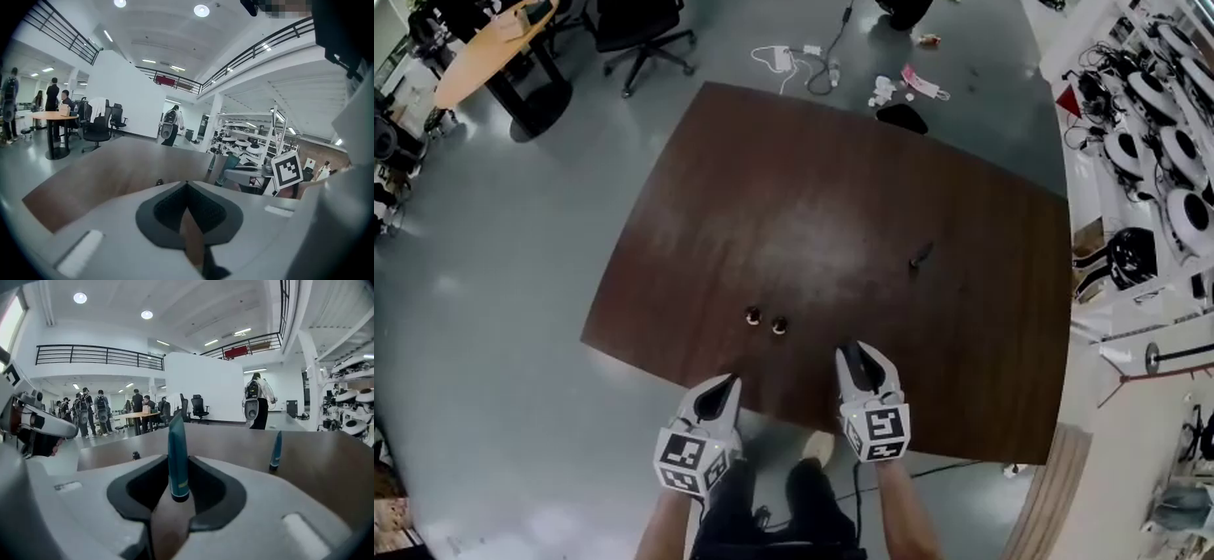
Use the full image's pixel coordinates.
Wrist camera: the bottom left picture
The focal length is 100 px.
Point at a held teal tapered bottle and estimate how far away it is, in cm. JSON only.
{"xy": [177, 454], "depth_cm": 9.5}
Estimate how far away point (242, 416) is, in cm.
308.0
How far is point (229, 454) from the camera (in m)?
0.322
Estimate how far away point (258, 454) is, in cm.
27.6
